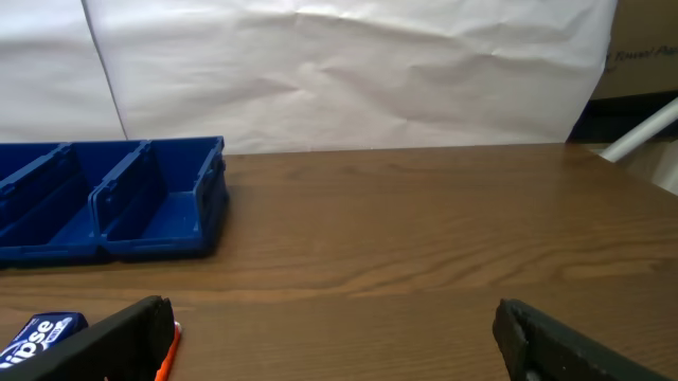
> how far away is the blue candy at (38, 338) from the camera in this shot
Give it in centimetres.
25.4 cm
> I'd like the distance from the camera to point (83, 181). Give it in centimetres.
45.2 cm
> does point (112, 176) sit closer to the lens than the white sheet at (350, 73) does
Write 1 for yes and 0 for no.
1
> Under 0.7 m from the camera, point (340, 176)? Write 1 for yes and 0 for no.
1
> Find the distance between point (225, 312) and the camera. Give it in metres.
0.307 m
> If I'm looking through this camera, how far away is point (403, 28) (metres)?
0.517 m
